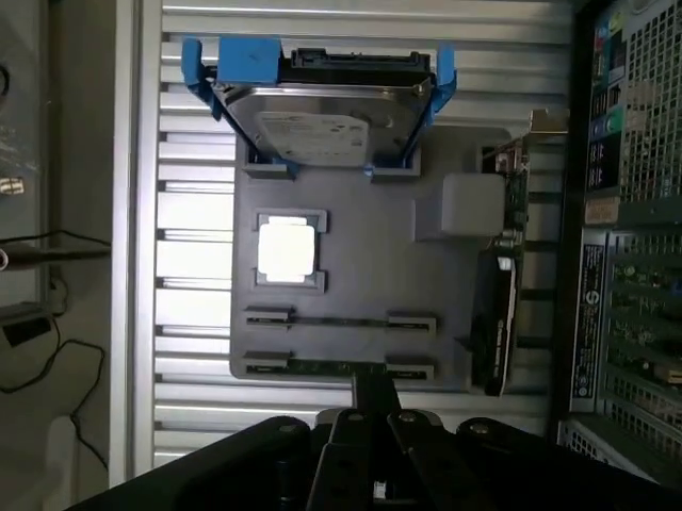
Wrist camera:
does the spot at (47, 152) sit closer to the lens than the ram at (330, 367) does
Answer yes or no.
No
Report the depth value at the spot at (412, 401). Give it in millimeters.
Around 341 mm
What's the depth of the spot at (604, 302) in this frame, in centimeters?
Around 31.4 cm
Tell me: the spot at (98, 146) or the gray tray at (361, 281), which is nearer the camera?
The gray tray at (361, 281)
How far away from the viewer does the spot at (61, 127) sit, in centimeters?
Around 115.4 cm
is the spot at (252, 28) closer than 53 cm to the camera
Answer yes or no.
Yes
